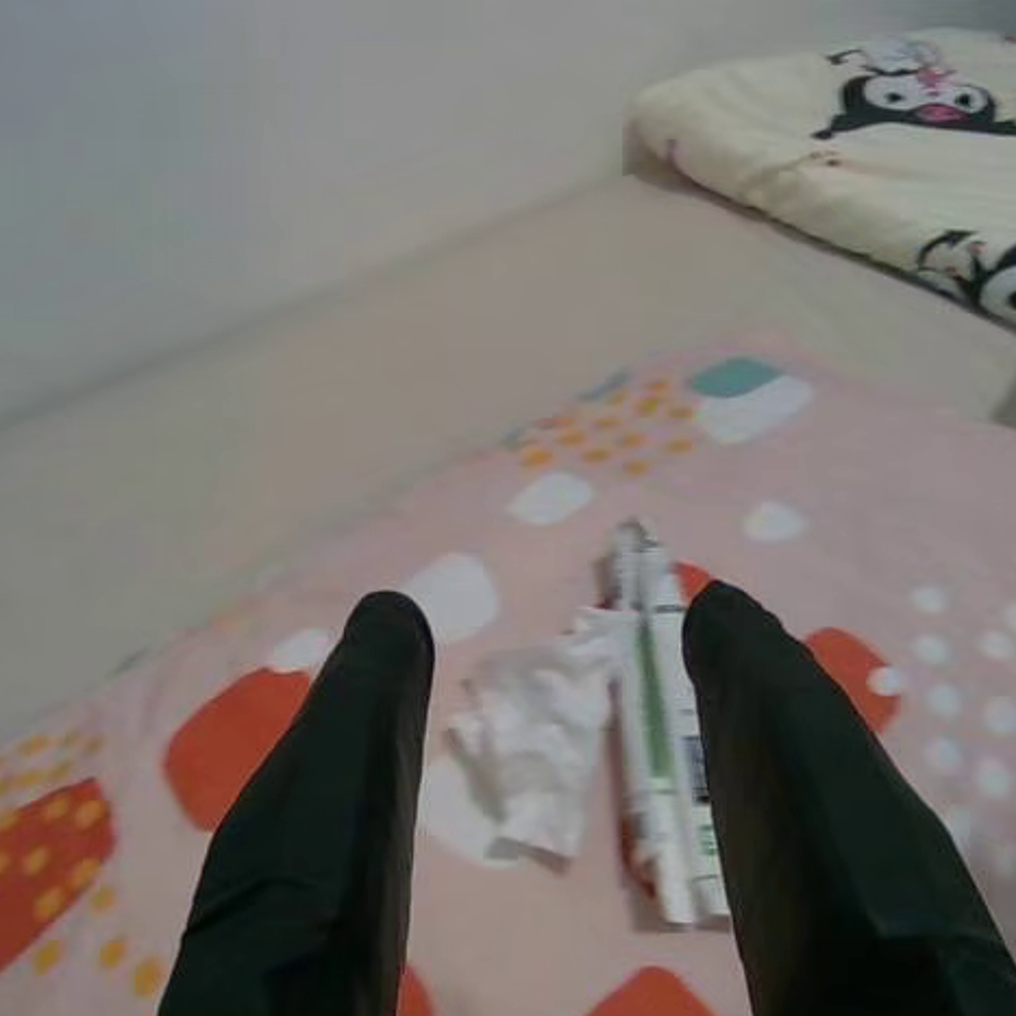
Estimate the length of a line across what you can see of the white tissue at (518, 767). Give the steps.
Real span ≈ 6.8 cm
Edge pixels: (503, 839), (546, 643)
Apparent span = √((546 − 503)² + (839 − 643)²) = 201 px
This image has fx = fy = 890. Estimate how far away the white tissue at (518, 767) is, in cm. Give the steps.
Distance from the camera = focal length × real span ÷ apparent span = 890 × 6.8 ÷ 201 = 30.1 cm
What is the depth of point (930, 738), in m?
0.31
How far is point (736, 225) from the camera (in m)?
0.89
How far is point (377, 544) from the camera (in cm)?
39.2
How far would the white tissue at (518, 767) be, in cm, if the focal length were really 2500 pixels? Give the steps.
Distance from the camera = focal length × real span ÷ apparent span = 2500 × 6.8 ÷ 201 = 84.6 cm
